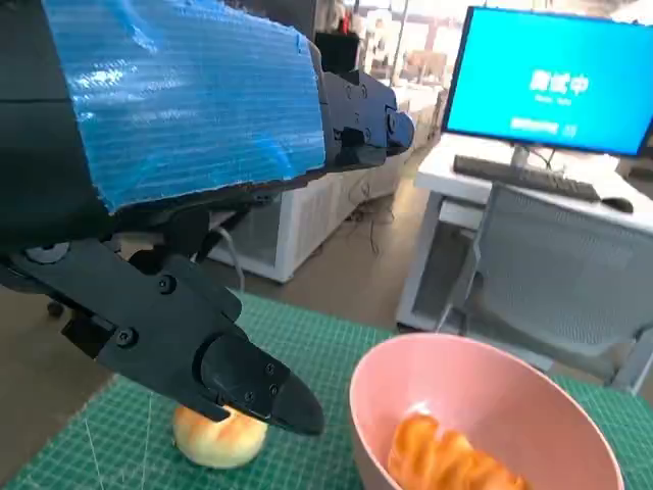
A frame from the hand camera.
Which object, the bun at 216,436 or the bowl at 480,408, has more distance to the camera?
bowl
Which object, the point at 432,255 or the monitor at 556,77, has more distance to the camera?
point at 432,255
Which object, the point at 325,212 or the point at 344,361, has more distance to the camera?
point at 325,212
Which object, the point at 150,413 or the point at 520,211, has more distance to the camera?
point at 520,211
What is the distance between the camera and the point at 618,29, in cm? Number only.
97.5
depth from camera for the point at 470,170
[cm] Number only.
114.0
